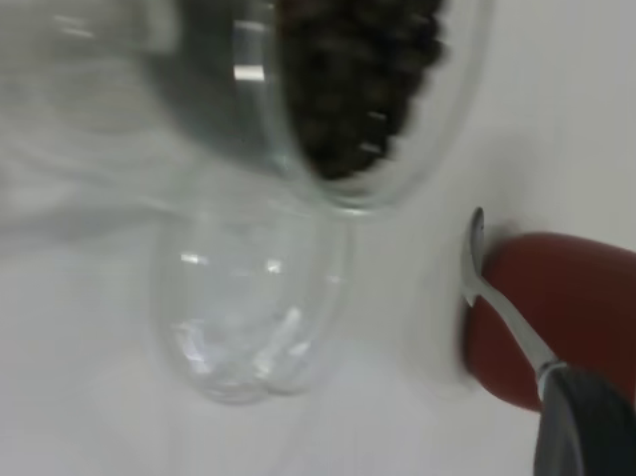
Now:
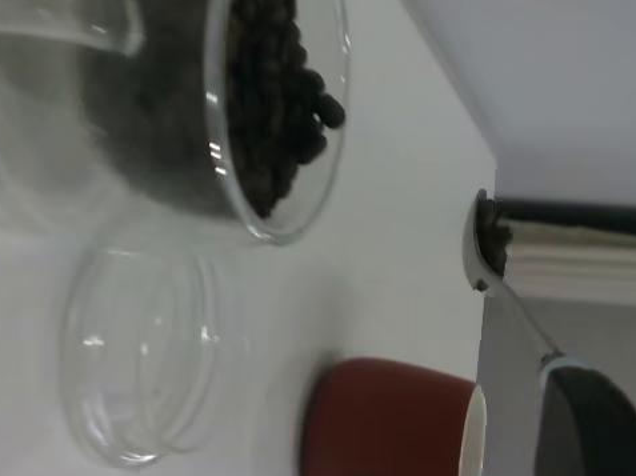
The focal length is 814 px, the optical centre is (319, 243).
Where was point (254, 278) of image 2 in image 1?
[406, 162]
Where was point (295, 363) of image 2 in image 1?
[460, 241]
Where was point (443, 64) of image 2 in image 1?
out of view
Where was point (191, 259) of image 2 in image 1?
hidden
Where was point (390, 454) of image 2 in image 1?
[560, 346]
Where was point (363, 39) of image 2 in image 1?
out of view
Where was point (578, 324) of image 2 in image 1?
out of view
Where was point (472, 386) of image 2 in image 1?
out of view
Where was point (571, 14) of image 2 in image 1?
out of view
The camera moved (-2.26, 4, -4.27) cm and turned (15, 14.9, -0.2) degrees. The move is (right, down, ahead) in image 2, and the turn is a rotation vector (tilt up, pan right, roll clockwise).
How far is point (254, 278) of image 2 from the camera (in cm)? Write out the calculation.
Match in image 1: (406, 162)
Lens distortion: small
With the camera's turn undone = (406, 162) rotated by (-15, -14.9, 0.2) degrees = (191, 378)
Disparity in y = 378 - 278 = 100 px
Pixels from centre = 378 - 243 = 135 px
Depth = (focal length · move down - pixels from centre · move ahead) / disparity = (814 · 4 - 135 · (-4.27)) / 100 = (3256 - (-576.45)) / 100 = 3832.45 / 100 = 38.3 cm
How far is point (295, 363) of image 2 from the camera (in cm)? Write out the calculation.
Match in image 1: (460, 241)
Lens distortion: small
With the camera's turn undone = (460, 241) rotated by (-15, -14.9, 0.2) degrees = (246, 459)
Disparity in y = 459 - 363 = 96 px
Pixels from centre = 459 - 243 = 216 px
Depth = (focal length · move down - pixels from centre · move ahead) / disparity = (814 · 4 - 216 · (-4.27)) / 96 = (3256 - (-922.32)) / 96 = 4178.32 / 96 = 43.5 cm
